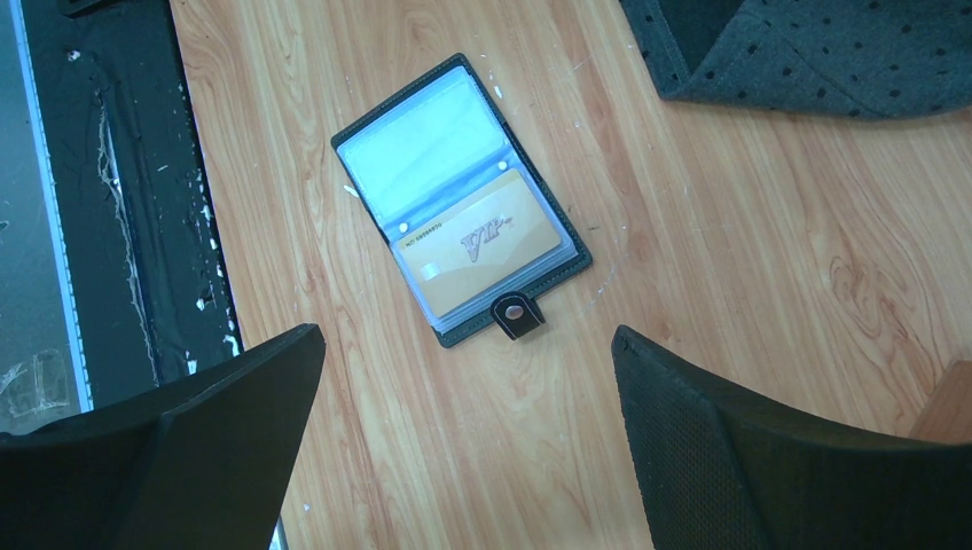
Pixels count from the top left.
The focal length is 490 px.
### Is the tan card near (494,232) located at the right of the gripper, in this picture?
Yes.

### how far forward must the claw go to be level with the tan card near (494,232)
Looks like 0.122 metres.

